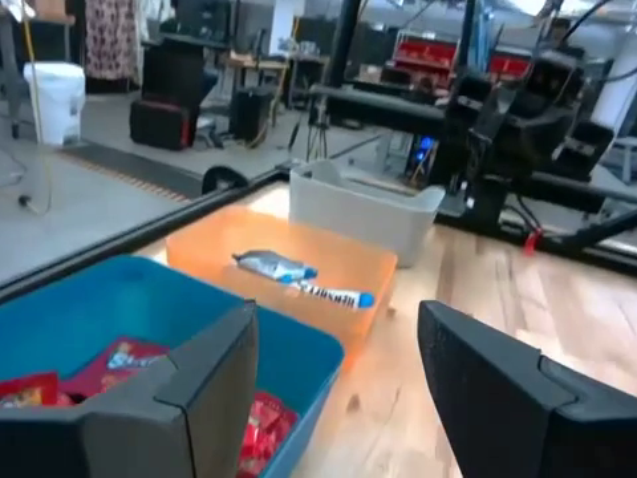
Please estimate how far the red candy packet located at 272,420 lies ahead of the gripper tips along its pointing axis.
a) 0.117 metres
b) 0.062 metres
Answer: a)
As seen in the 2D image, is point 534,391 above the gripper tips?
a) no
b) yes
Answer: a)
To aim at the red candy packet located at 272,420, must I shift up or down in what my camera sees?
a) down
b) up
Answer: a)
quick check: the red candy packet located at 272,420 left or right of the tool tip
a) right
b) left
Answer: b)
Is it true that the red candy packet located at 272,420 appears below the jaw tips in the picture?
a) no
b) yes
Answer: b)
